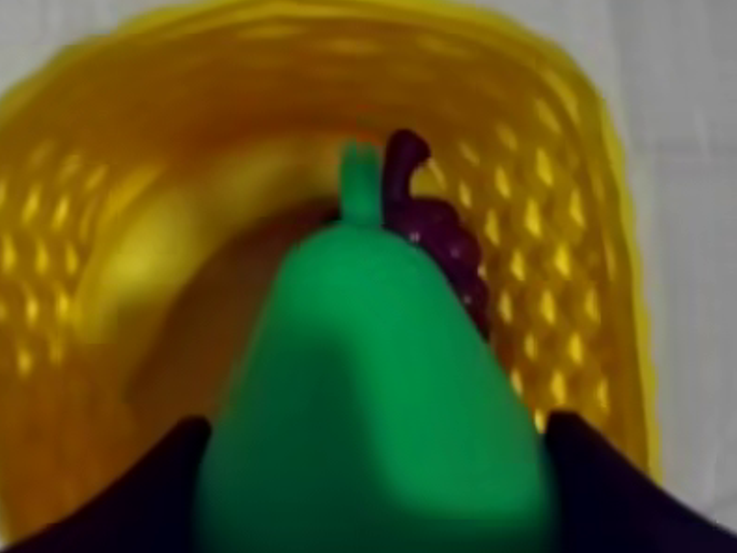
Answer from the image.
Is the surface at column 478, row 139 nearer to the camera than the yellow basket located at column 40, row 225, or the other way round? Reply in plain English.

When the yellow basket located at column 40, row 225 and the surface at column 478, row 139 are compared by distance to the camera, the closer is the yellow basket located at column 40, row 225.

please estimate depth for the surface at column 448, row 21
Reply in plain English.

The surface at column 448, row 21 lies at roughly 18.3 cm from the camera.

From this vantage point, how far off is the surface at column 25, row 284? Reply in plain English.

Relative to the camera, the surface at column 25, row 284 sits at a depth of 18.0 cm.

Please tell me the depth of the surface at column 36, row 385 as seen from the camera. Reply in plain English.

The camera is separated from the surface at column 36, row 385 by 18.2 cm.

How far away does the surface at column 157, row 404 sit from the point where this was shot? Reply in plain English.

From the viewpoint of this photo, the surface at column 157, row 404 is 22.2 cm away.

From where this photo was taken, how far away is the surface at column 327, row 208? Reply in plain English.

From the lens, the surface at column 327, row 208 is about 24.1 cm away.

